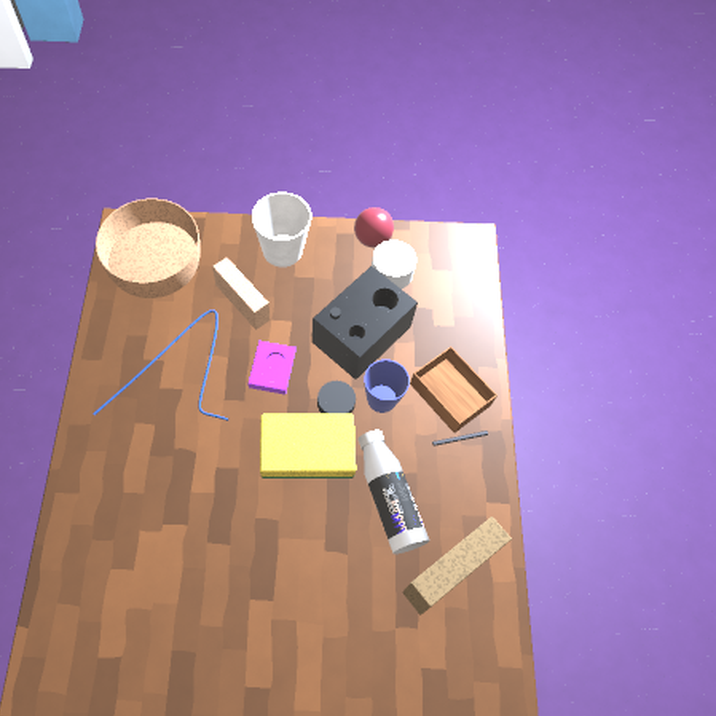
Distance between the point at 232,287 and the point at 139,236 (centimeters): 18 cm
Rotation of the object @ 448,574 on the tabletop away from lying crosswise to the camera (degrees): 39 degrees
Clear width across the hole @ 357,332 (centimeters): 2 cm
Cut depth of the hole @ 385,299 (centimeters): 4 cm
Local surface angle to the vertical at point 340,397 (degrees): 90 degrees
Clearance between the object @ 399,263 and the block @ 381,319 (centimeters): 2 cm
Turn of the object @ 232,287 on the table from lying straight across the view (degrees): 49 degrees
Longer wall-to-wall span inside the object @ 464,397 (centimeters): 8 cm
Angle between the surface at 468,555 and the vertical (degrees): 90 degrees
